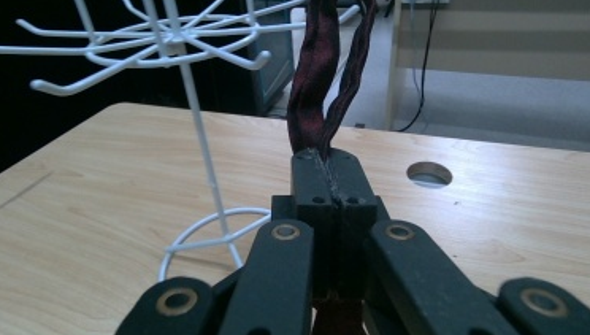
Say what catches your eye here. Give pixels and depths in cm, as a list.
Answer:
- dark red strap (324, 73): 10.7 cm

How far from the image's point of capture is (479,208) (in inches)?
13.76

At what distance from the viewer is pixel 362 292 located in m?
0.083

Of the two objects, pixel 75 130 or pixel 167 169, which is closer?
pixel 167 169

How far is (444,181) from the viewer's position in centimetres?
39.8

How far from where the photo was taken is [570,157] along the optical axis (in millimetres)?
401

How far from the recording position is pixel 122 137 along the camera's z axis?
1.713 ft

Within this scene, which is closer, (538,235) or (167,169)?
(538,235)

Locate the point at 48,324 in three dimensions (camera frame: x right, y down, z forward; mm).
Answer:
(-203, 129, 284)

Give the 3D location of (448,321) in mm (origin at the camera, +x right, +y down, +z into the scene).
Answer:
(22, 22, 50)

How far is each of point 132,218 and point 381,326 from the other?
14.31 inches

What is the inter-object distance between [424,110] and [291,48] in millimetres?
984

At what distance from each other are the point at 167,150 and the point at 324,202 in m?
0.447

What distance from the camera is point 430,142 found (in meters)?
0.451

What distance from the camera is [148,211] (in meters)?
0.383

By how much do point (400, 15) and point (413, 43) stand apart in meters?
0.129

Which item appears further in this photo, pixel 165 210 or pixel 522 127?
pixel 522 127

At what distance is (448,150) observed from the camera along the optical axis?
435 mm
